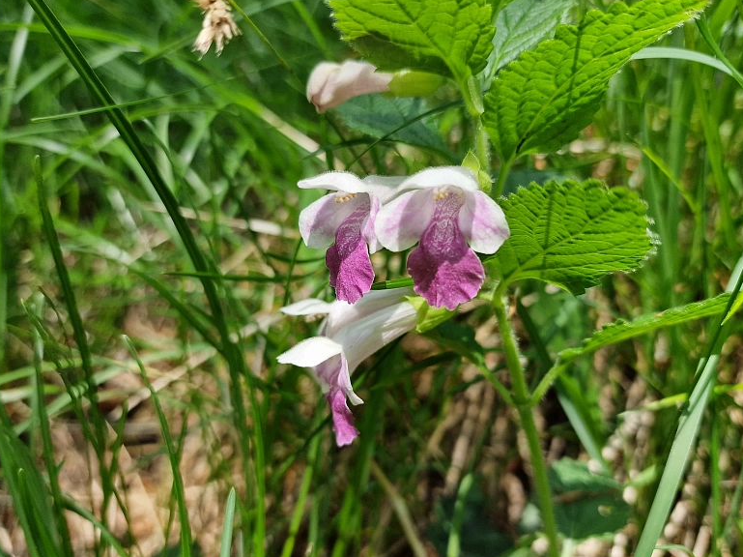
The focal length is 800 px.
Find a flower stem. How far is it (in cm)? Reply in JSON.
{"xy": [533, 438], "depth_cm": 19.4}
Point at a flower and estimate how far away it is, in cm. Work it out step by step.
Position in the image: (348, 345)
Edges: (336, 442), (379, 291)
Size in the image = sqrt((379 - 336)^2 + (442 - 291)^2) = 157 px
Actual size: about 3.7 cm
Depth = focal length * actual size / size in the image = 800 * 3.7 / 157 = 18.9 cm
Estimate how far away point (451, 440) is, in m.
0.275
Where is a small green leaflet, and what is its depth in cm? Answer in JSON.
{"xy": [672, 318], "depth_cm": 16.5}
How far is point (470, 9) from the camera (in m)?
0.154
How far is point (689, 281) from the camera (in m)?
0.246
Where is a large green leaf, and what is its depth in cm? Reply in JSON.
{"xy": [573, 73], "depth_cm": 15.8}
